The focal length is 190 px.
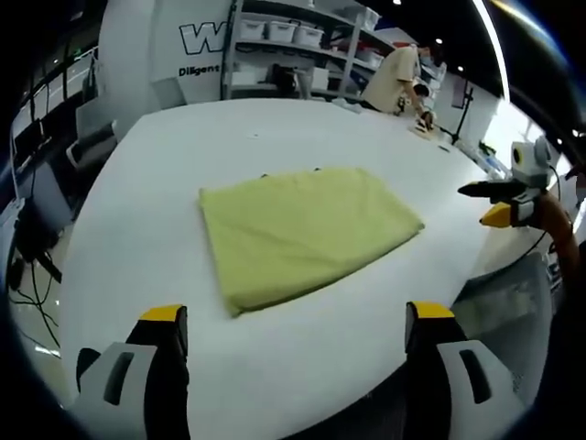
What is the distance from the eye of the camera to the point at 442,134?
1.377m

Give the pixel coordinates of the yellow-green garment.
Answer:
(302, 229)

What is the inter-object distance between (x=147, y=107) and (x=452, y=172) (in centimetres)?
258.5

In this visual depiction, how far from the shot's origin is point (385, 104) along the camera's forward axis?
4.184 ft

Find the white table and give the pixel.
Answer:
(137, 238)

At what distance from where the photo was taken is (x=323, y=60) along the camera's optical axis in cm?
223.9

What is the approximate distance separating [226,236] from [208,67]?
263.6 cm

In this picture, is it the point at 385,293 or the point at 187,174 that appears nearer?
the point at 385,293

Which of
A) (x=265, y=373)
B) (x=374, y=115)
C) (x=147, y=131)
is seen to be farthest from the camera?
(x=374, y=115)

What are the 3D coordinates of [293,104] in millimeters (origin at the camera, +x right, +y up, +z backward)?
(-19, 616, -902)

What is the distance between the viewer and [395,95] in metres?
1.224

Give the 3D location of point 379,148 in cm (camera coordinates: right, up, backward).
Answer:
(28.9, 24.9, -60.5)

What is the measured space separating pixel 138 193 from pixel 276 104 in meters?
0.819

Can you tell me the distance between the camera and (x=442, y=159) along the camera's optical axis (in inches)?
31.08

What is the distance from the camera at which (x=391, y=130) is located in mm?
891

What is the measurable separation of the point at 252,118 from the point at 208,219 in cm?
52.1

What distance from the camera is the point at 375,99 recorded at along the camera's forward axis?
1.281m

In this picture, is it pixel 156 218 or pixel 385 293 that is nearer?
pixel 385 293

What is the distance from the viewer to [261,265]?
0.229m
